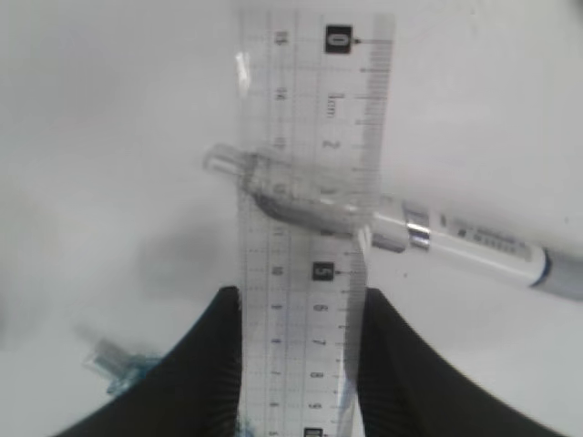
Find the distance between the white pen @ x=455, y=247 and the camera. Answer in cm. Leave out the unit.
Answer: 11.9
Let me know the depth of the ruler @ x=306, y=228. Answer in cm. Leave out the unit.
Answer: 11.7
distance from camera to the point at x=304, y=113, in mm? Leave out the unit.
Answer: 111
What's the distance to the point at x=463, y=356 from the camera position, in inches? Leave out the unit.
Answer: 5.5
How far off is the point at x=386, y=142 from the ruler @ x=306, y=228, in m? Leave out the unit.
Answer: 0.031
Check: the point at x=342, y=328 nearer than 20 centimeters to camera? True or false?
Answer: true
